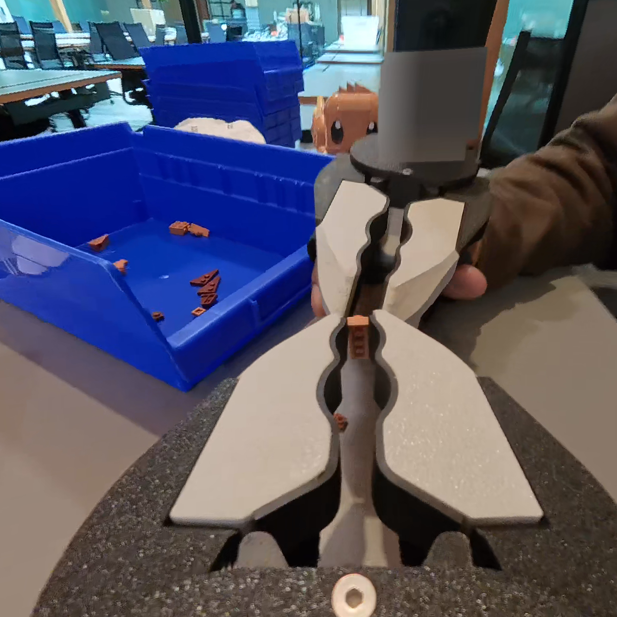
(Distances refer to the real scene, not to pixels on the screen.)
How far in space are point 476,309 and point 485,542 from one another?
28.6 cm

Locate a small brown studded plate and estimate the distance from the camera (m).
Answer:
(358, 340), 0.143 m

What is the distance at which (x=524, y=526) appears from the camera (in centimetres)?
5.5

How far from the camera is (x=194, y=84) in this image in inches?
36.01

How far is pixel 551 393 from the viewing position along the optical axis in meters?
0.225

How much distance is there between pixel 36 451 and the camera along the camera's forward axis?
22.9cm

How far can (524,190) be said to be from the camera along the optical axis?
317 mm

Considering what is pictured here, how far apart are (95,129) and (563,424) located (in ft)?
1.659

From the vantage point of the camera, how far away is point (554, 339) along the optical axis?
269mm

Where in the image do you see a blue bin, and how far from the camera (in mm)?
(57,285), 250 mm

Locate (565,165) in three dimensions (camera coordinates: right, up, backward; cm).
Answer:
(23.2, 12.6, -32.0)

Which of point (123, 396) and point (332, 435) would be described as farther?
point (123, 396)

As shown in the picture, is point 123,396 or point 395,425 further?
point 123,396

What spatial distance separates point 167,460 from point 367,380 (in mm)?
190

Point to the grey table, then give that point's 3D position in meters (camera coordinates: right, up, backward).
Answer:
(33,405), at (-0.171, -0.065, -0.259)

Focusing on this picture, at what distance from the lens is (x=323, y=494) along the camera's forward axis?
6.8cm

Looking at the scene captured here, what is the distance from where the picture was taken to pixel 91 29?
14.503 feet

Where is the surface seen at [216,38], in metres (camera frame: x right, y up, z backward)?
(-0.982, 3.049, -4.853)
